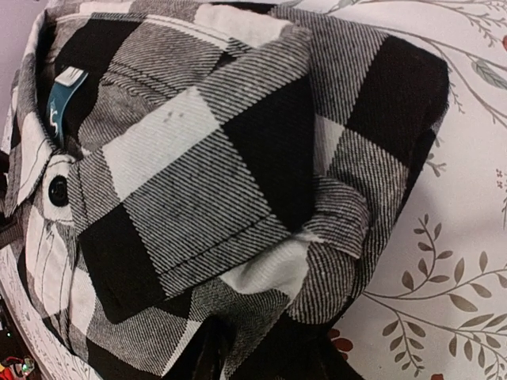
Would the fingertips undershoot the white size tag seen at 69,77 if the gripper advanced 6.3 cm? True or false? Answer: false
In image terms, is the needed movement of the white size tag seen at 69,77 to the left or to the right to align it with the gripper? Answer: right
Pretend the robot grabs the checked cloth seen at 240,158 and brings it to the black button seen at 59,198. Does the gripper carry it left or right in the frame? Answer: left
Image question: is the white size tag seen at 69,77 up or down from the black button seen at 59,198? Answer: up
